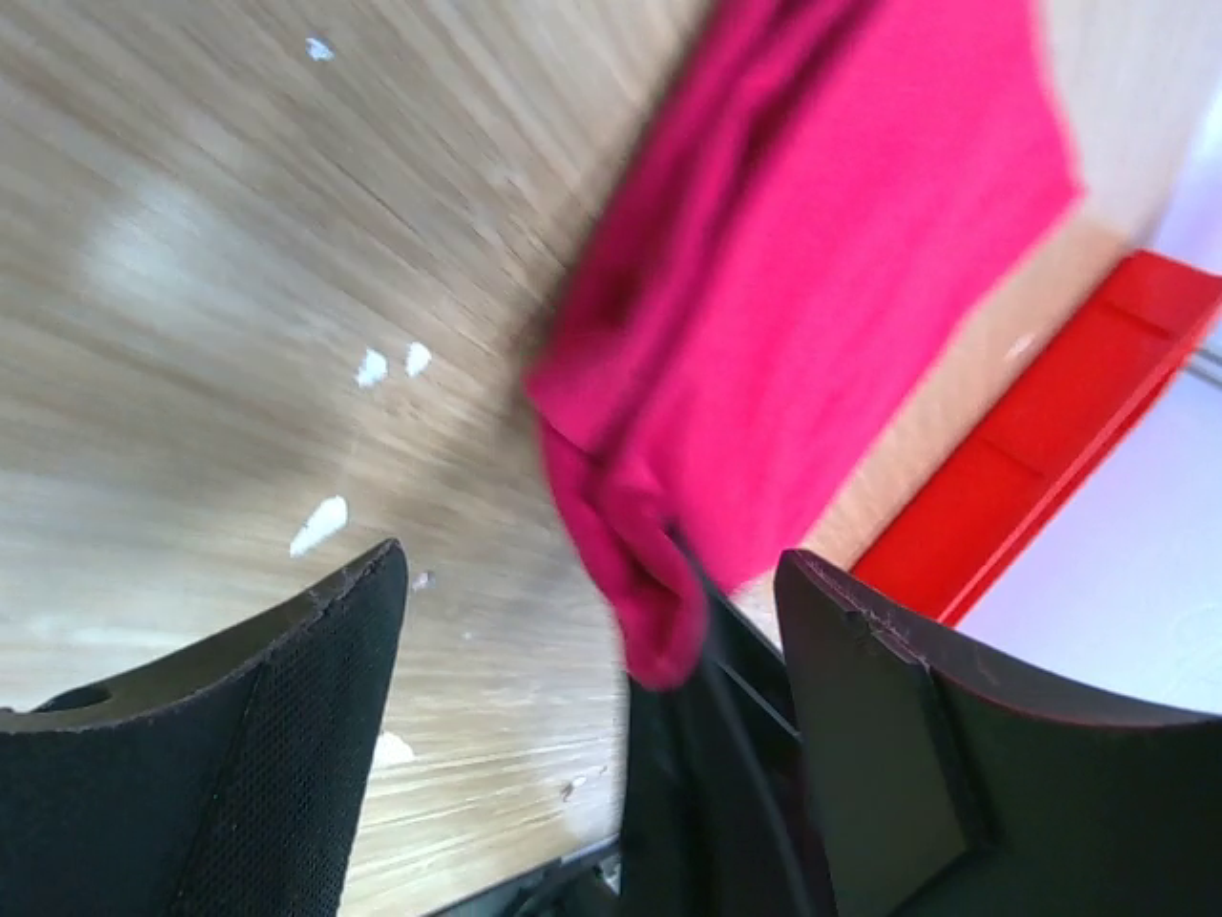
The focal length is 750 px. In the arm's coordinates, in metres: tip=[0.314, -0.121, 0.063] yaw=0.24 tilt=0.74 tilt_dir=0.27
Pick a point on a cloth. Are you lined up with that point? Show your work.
Cloth: at (850, 161)
Spot straight below the gripper: (444, 414)
Gap right in the image ≈ 0.111 m
Gap up in the image ≈ 0.034 m
Image right, in the arm's axes = (cos(yaw), sin(yaw)) = (cos(0.24), sin(0.24)) = (0.971, 0.238)
Image up, in the arm's axes = (-sin(yaw), cos(yaw)) = (-0.238, 0.971)
Move = gap right × image right + gap up × image up = 0.111 × (0.971, 0.238) + 0.034 × (-0.238, 0.971) = (0.100, 0.059) m
Goal = tip + move = (0.314, -0.121) + (0.100, 0.059) = (0.414, -0.062) m
Length of the move = √(0.100² + 0.059²) = 0.116 m
Lined up (within 0.02 m)? 0.116 ≥ 0.02, so no
